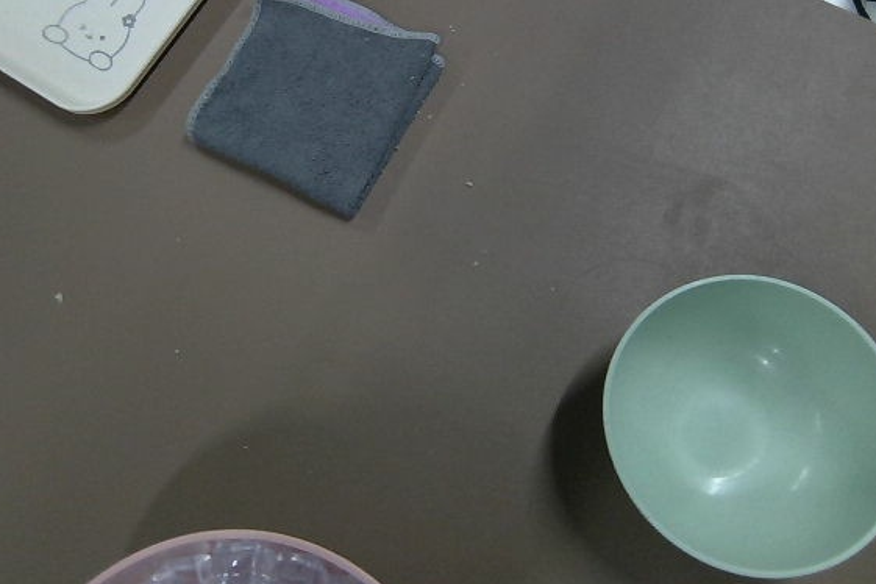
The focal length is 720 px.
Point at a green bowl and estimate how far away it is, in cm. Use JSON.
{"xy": [751, 397], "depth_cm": 37.3}
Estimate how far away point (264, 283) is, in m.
0.427
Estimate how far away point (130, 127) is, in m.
0.465
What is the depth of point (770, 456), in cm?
36.3
